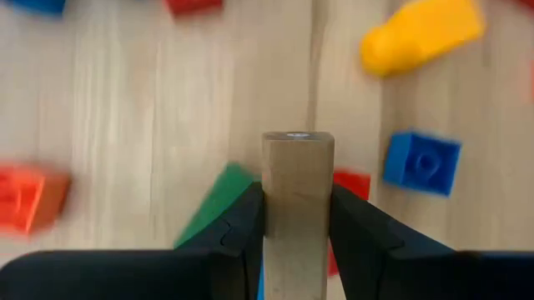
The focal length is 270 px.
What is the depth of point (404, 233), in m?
0.066
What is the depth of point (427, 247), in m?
0.059
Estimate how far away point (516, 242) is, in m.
0.182
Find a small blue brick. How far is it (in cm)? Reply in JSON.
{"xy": [423, 155], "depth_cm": 15.5}
